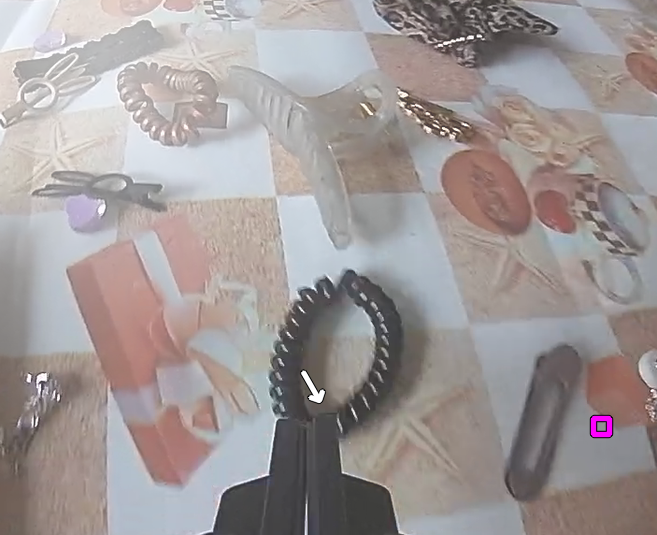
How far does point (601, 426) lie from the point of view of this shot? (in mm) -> 187 mm.
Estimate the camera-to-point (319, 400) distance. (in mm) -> 181 mm.
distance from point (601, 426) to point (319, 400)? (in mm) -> 103 mm.
